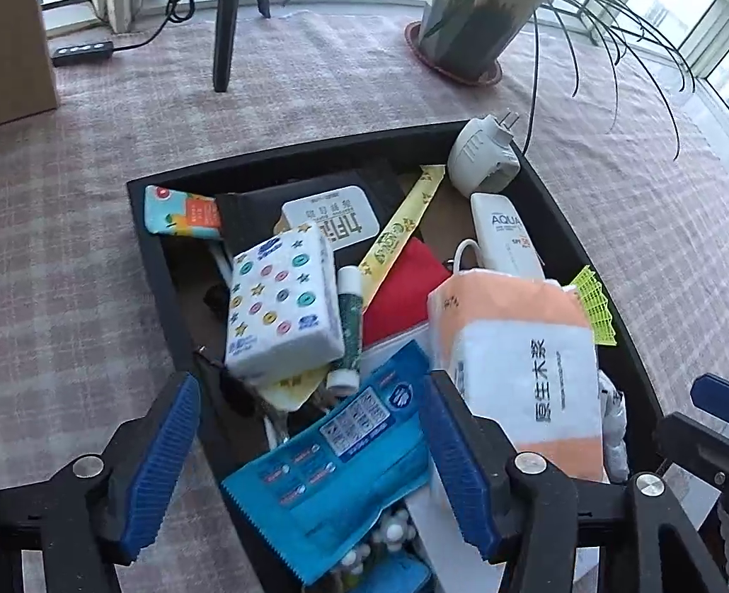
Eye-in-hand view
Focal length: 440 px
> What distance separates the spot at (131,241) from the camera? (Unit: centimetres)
26
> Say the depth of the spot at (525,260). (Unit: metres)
0.29
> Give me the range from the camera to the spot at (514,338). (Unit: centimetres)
18
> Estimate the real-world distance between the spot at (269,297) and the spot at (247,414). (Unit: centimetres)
9
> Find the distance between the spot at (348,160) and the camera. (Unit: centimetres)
31
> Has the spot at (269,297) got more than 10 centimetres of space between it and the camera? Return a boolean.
true
